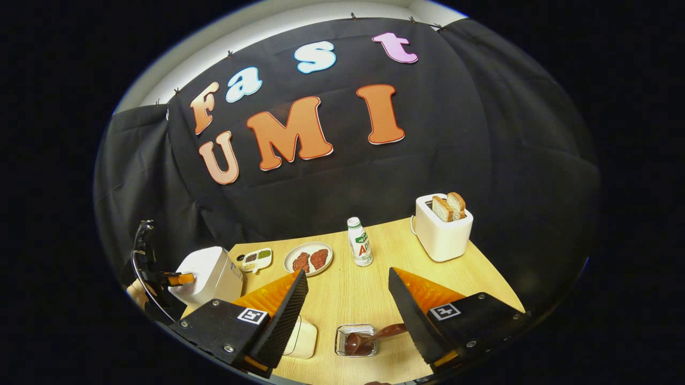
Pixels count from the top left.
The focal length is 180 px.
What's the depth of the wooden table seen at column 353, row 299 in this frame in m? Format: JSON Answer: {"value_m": 0.376}
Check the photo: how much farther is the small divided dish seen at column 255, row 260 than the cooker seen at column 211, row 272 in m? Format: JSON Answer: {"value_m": 0.307}
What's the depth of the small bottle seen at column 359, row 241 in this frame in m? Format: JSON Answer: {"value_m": 0.463}
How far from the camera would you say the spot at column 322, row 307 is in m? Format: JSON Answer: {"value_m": 0.368}
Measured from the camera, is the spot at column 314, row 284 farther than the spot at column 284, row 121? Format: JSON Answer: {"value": false}
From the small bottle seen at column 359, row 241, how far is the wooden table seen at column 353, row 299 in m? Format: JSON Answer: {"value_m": 0.188}
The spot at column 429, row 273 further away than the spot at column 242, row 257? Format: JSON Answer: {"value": false}
